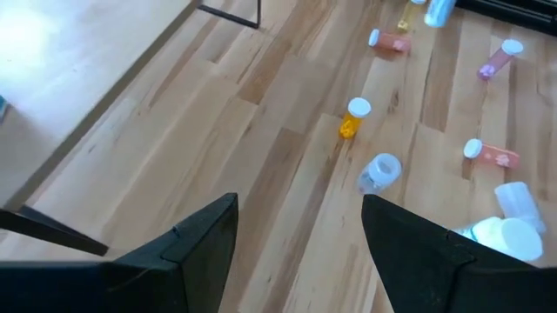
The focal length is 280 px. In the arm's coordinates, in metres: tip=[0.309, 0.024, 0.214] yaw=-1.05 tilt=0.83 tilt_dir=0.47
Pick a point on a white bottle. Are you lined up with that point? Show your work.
White bottle: pixel (379, 174)
Spot straight below the gripper: (277, 271)
Gap right in the picture ≈ 0.109 m
Gap up in the picture ≈ 0.095 m
Picture right, in the arm's axes = (cos(yaw), sin(yaw)) = (cos(-1.05), sin(-1.05)) = (0.498, -0.867)
Picture up, in the arm's axes = (-sin(yaw), cos(yaw)) = (0.867, 0.498)
Move = gap right × picture right + gap up × picture up = 0.109 × (0.498, -0.867) + 0.095 × (0.867, 0.498) = (0.137, -0.047) m
Target = tip + move = (0.309, 0.024) + (0.137, -0.047) = (0.446, -0.023) m
Length of the move = √(0.137² + (-0.047)²) = 0.145 m
Lined up (within 0.02 m)? 0.145 ≥ 0.02, so no
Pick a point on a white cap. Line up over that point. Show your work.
White cap: pixel (359, 104)
Spot straight below the gripper: (277, 271)
Gap right in the picture ≈ 0.095 m
Gap up in the picture ≈ 0.186 m
Picture right, in the arm's axes = (cos(yaw), sin(yaw)) = (cos(-1.05), sin(-1.05)) = (0.498, -0.867)
Picture up, in the arm's axes = (-sin(yaw), cos(yaw)) = (0.867, 0.498)
Move = gap right × picture right + gap up × picture up = 0.095 × (0.498, -0.867) + 0.186 × (0.867, 0.498) = (0.209, 0.010) m
Target = tip + move = (0.309, 0.024) + (0.209, 0.010) = (0.518, 0.034) m
Length of the move = √(0.209² + 0.010²) = 0.209 m
Lined up already (within 0.02 m)? 0.209 ≥ 0.02, so no
